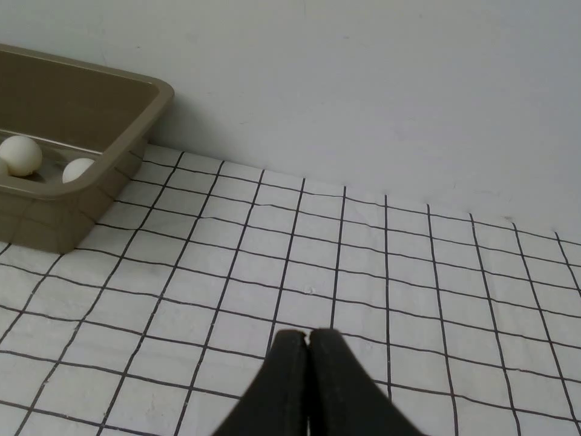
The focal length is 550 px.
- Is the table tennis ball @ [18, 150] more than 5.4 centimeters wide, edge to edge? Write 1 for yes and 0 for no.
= 0
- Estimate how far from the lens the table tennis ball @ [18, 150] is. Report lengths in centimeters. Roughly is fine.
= 54
